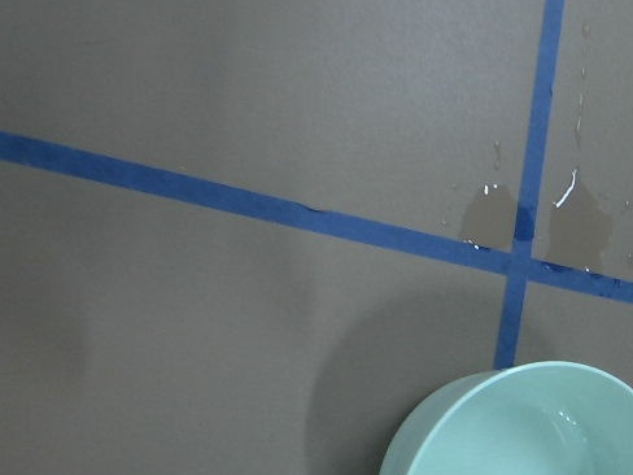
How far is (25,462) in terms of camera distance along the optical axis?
0.207 meters

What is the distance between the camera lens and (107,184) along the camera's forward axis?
0.220 meters

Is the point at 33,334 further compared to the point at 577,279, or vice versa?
the point at 577,279

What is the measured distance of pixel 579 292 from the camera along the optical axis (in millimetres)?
265

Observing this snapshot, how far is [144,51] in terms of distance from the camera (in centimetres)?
22.7

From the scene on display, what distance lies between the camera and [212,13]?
0.234m

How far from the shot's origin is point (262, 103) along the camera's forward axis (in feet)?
0.775

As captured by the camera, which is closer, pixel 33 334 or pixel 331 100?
pixel 33 334

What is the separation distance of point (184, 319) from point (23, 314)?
2.13 inches

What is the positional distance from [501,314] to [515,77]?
0.105 m

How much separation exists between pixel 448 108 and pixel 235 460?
0.165 metres

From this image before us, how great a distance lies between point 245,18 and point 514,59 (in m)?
0.119

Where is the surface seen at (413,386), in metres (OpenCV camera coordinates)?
(0.039, 0.060, 0.243)

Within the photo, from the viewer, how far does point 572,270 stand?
0.265m

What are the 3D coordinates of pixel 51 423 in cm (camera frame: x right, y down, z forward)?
(-9.1, 6.4, 21.0)

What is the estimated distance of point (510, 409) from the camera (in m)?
0.245

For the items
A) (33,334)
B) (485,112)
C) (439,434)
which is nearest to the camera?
(33,334)

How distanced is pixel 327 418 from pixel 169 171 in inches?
4.40

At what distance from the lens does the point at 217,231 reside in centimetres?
22.8

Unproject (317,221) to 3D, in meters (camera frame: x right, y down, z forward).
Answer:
(0.000, -0.006, 0.238)

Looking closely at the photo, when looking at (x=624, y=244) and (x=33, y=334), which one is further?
(x=624, y=244)

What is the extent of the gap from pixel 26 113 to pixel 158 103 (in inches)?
1.79

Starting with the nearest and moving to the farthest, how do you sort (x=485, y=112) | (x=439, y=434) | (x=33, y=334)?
(x=33, y=334) < (x=439, y=434) < (x=485, y=112)
